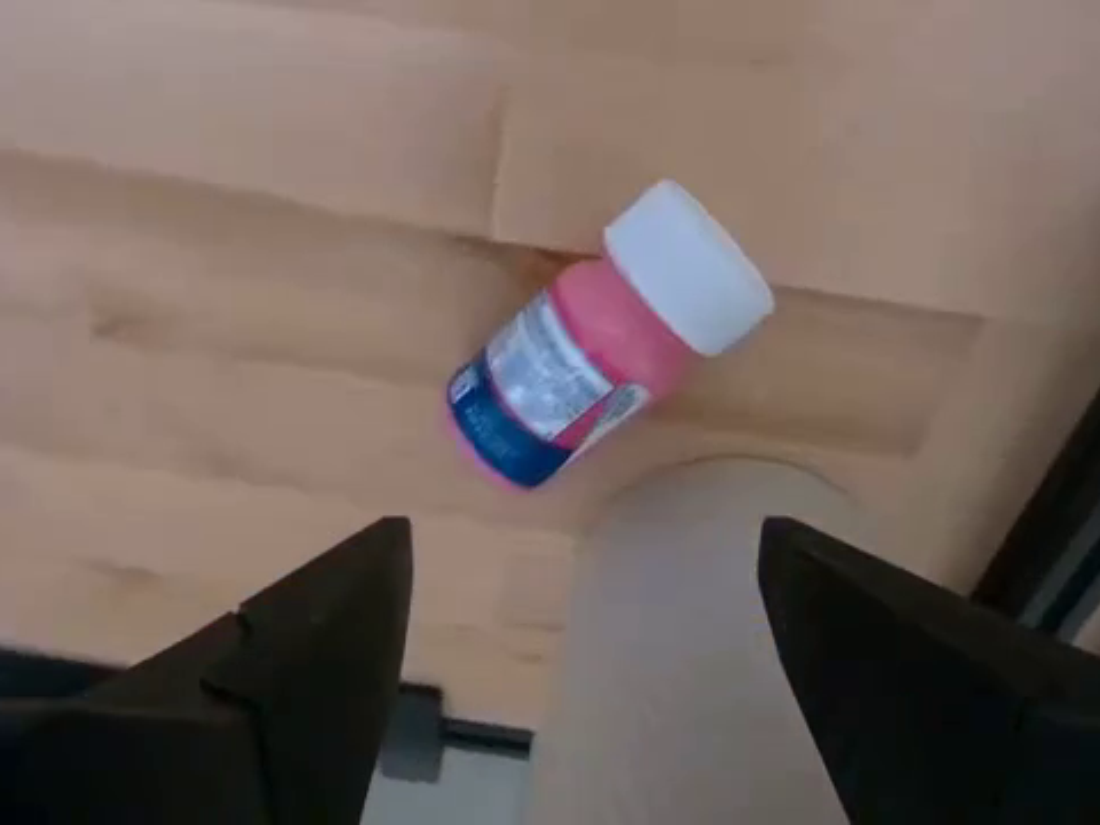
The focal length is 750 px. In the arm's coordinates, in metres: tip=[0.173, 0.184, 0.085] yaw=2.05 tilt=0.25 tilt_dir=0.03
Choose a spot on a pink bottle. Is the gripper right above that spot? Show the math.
Pink bottle: pixel (599, 344)
Where the gripper would land: (604, 344)
Error right in the image ≈ -0.001 m
Error up in the image ≈ 0.000 m
Image right, in the arm's axes = (cos(yaw), sin(yaw)) = (cos(2.05), sin(2.05)) = (-0.461, 0.887)
Image up, in the arm's axes = (-sin(yaw), cos(yaw)) = (-0.887, -0.461)
Move = error right × image right + error up × image up = -0.001 × (-0.461, 0.887) + 0.000 × (-0.887, -0.461) = (0.000, -0.001) m
Target = tip + move = (0.173, 0.184) + (0.000, -0.001) = (0.173, 0.183) m
Length of the move = √(0.000² + (-0.001)²) = 0.001 m
Lined up (within 0.02 m)? 0.001 < 0.02, so yes
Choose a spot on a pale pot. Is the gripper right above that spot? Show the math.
Pale pot: pixel (690, 619)
Where the gripper would land: (604, 344)
Error right in the image ≈ 0.022 m
Error up in the image ≈ -0.052 m
Image right, in the arm's axes = (cos(yaw), sin(yaw)) = (cos(2.05), sin(2.05)) = (-0.461, 0.887)
Image up, in the arm's axes = (-sin(yaw), cos(yaw)) = (-0.887, -0.461)
Move = error right × image right + error up × image up = 0.022 × (-0.461, 0.887) + (-0.052) × (-0.887, -0.461) = (0.036, 0.043) m
Target = tip + move = (0.173, 0.184) + (0.036, 0.043) = (0.209, 0.227) m
Length of the move = √(0.036² + 0.043²) = 0.056 m
Lined up (within 0.02 m)? 0.056 ≥ 0.02, so no
